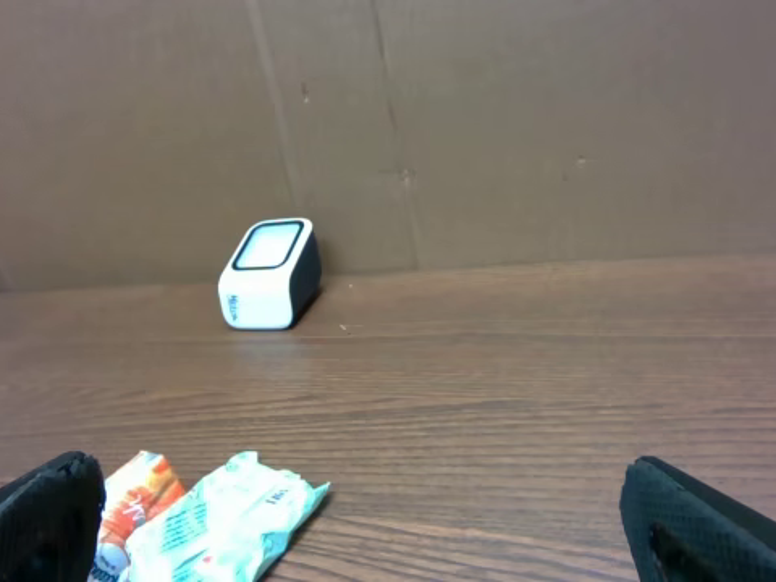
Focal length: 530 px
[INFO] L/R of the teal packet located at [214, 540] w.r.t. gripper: left
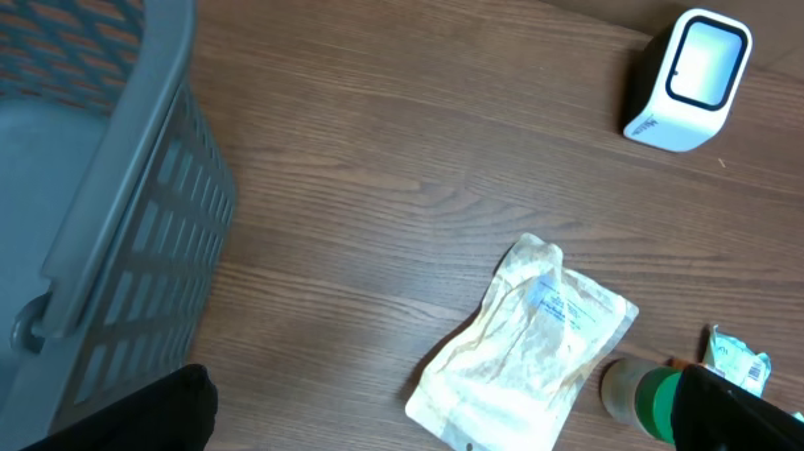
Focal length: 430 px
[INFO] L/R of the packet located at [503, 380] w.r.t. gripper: right
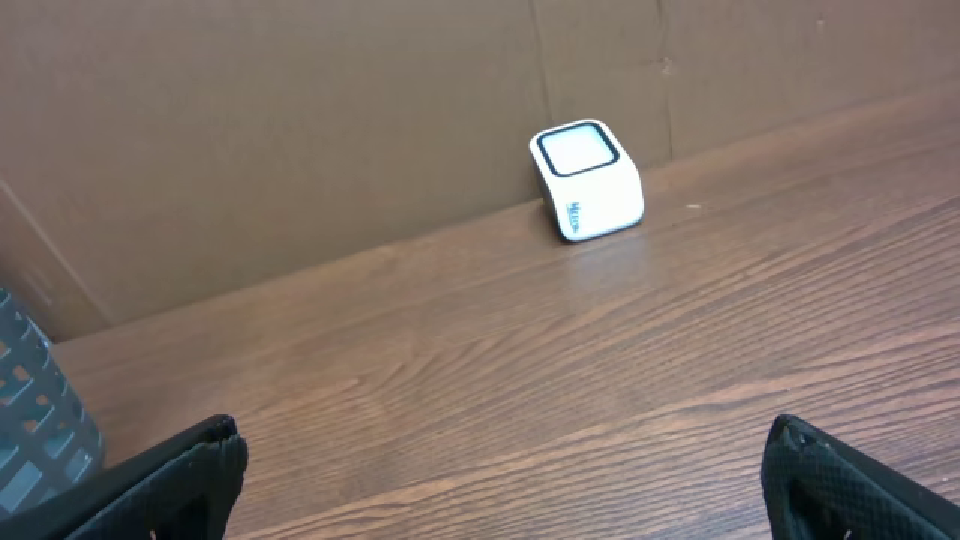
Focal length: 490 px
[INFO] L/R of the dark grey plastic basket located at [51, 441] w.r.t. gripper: left
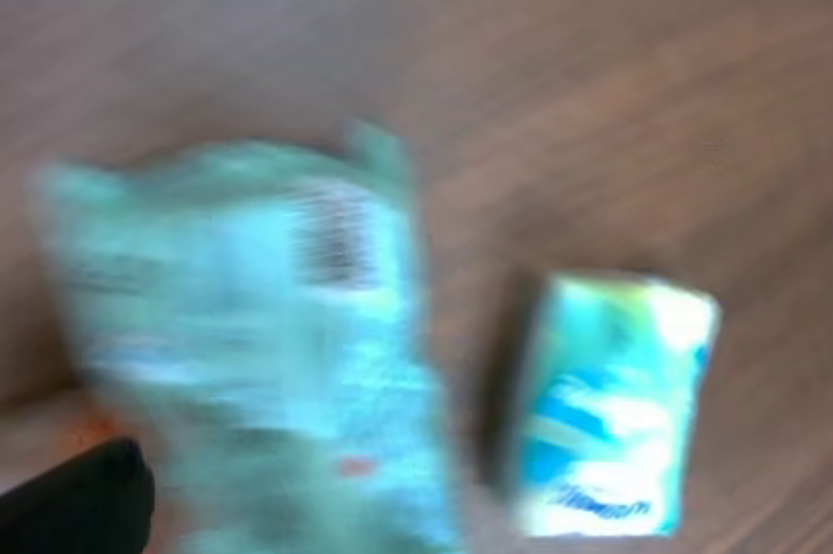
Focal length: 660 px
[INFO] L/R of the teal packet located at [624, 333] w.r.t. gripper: right
